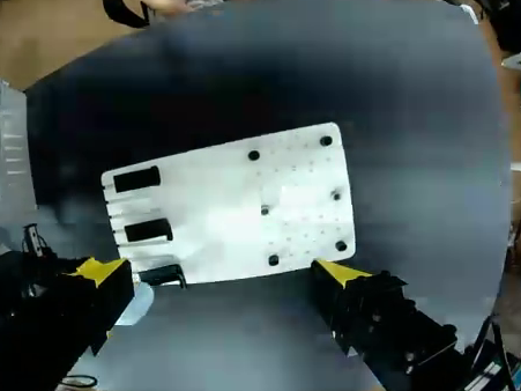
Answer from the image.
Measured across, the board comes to 158 millimeters.
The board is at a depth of 266 millimeters.
